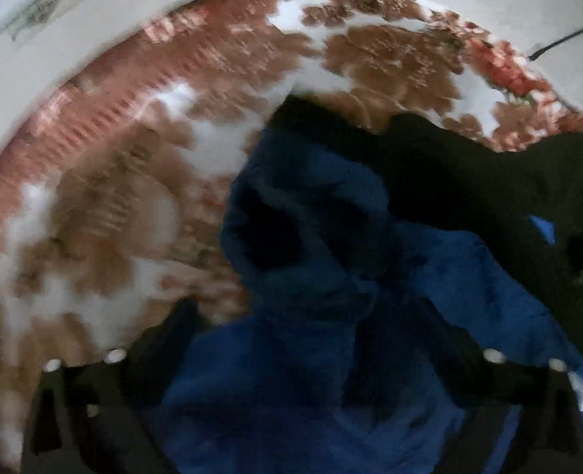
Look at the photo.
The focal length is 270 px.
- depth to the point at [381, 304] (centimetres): 14.5
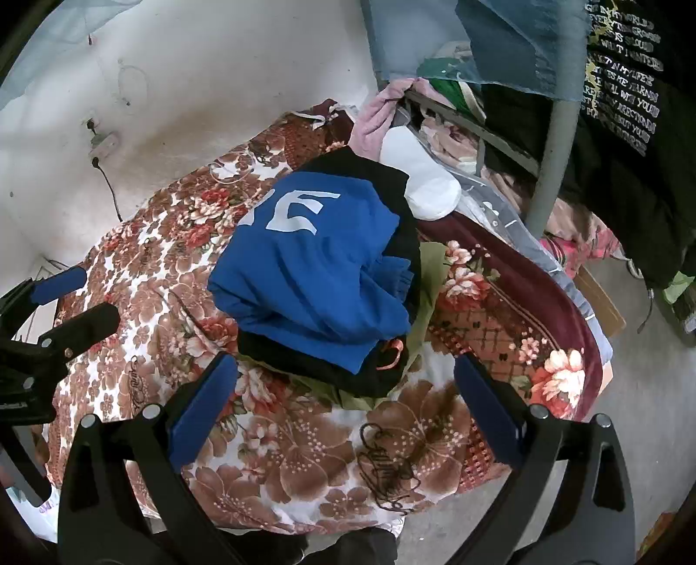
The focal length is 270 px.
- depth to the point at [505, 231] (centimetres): 50.4
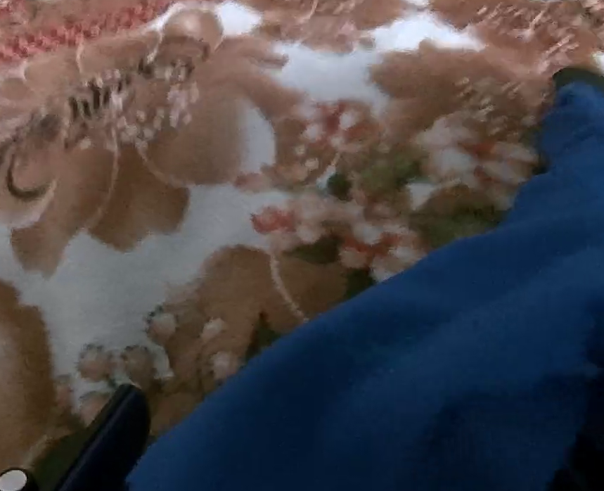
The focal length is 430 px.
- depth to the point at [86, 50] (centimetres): 25.4
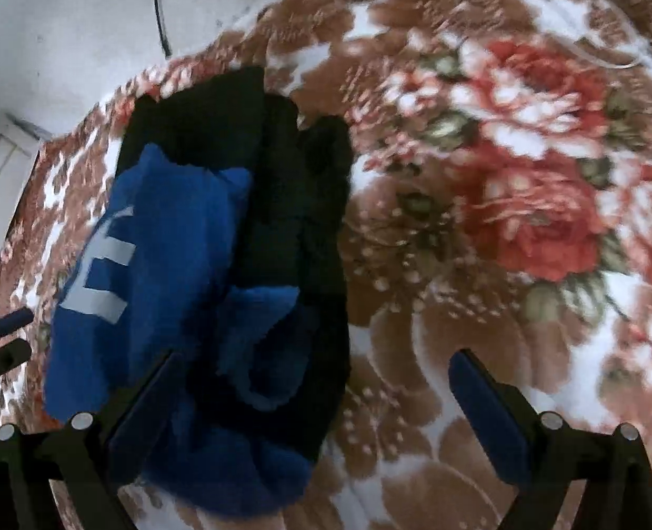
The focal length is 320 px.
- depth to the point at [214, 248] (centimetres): 16.4
